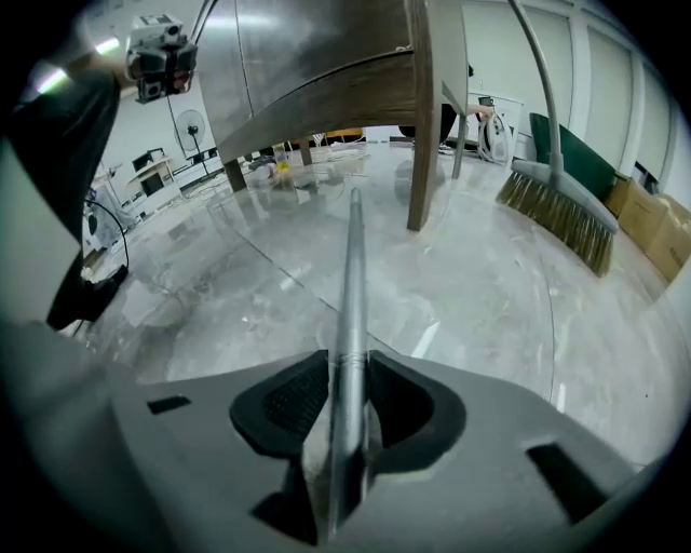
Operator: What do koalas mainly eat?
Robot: Eucalyptus leaves
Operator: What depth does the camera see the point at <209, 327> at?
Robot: around 13.5 cm
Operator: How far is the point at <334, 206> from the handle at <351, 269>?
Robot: around 19.9 cm
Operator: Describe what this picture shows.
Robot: A gripper holds a thin metal rod low above a shiny grey floor, with a wooden table leg, a broom, cardboard boxes and a fan in the room beyond.
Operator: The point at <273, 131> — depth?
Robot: around 25.0 cm
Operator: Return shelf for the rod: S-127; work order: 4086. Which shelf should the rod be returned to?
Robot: The rod should be returned to shelf S-127.
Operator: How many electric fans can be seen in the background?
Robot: There is one electric fan.
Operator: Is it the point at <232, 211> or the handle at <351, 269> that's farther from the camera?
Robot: the point at <232, 211>
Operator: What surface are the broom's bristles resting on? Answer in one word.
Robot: Floor
